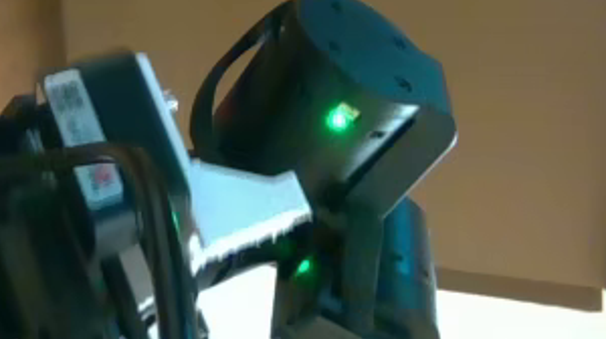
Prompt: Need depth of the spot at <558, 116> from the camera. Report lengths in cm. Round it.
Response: 87cm

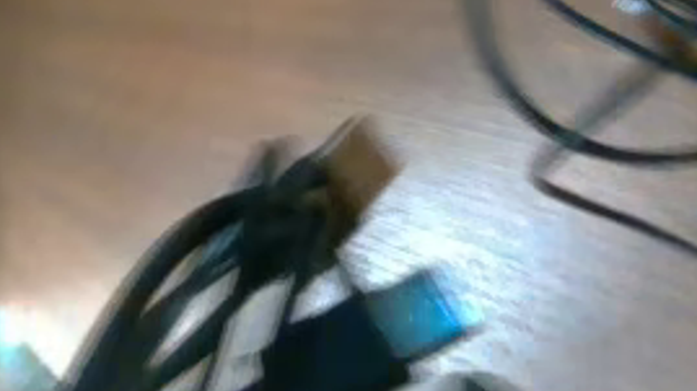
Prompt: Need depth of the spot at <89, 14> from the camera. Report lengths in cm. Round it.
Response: 56cm

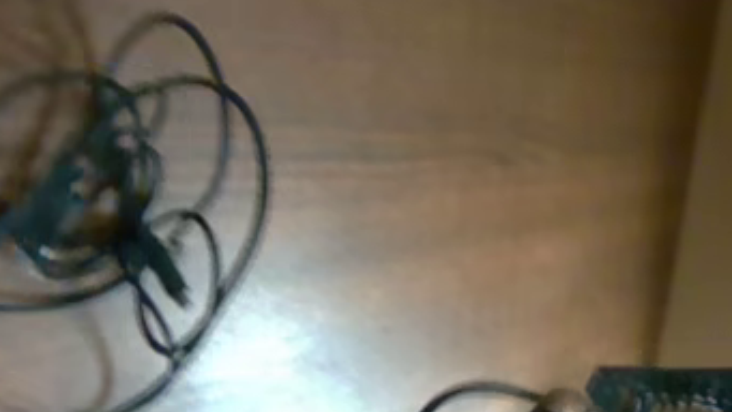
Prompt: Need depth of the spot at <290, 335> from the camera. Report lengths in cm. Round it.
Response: 43cm

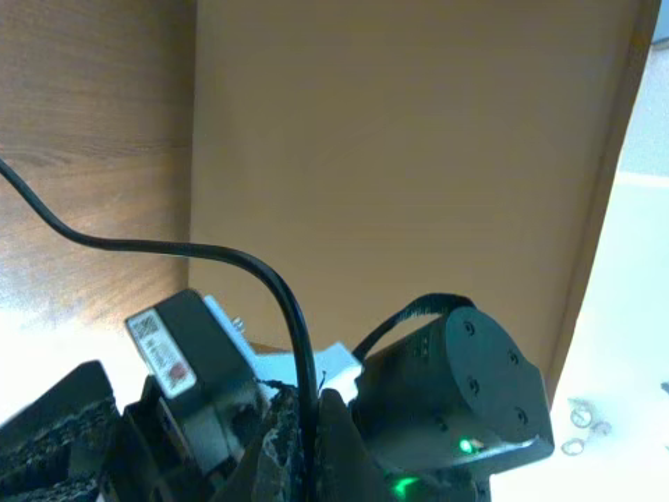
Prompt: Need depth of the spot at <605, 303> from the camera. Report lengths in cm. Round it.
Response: 225cm

